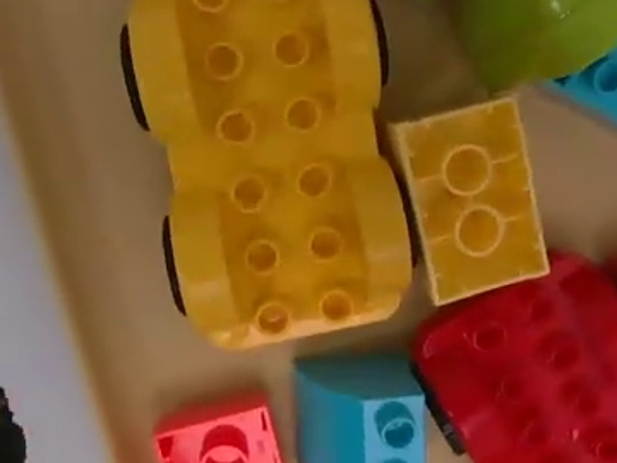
required lateral move for the small yellow block at (470,204) = right
tool tip to the tan tray at (124,335) (centimeters) = 10.9
depth of the small yellow block at (470,204) (centimeters) = 17.0
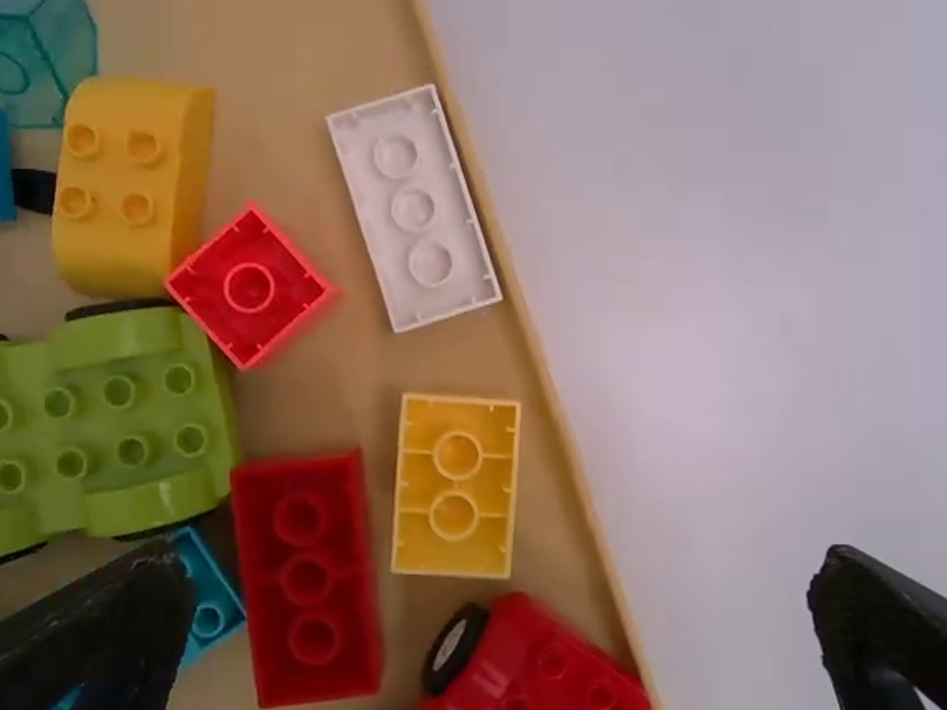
required lateral move for the white block at (413,209) = left
tool tip to the rounded yellow block at (131,186) (centimeters) = 14.6
depth of the small yellow block at (457,485) (centimeters) = 17.4
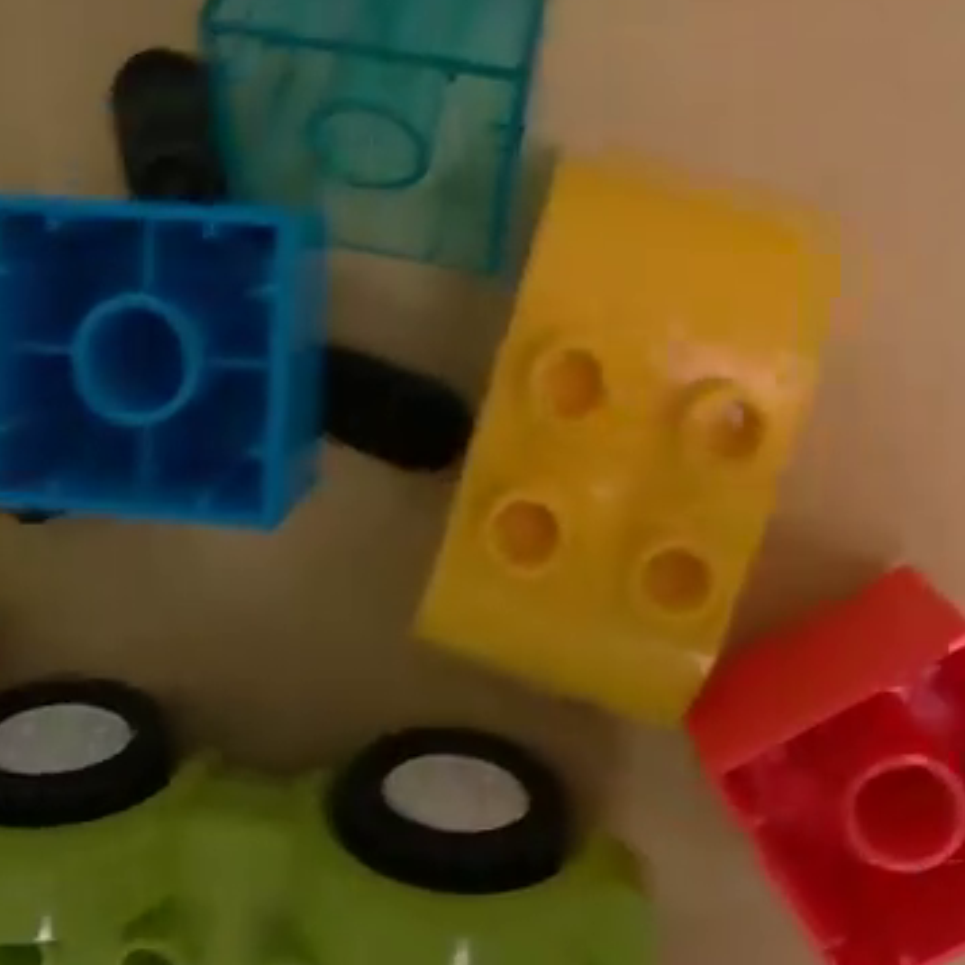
required lateral move for the yellow block at (639,436) = right
tool tip to the red block at (860,777) (centimeters) = 4.6
depth of the yellow block at (639,436) (centimeters) = 11.0
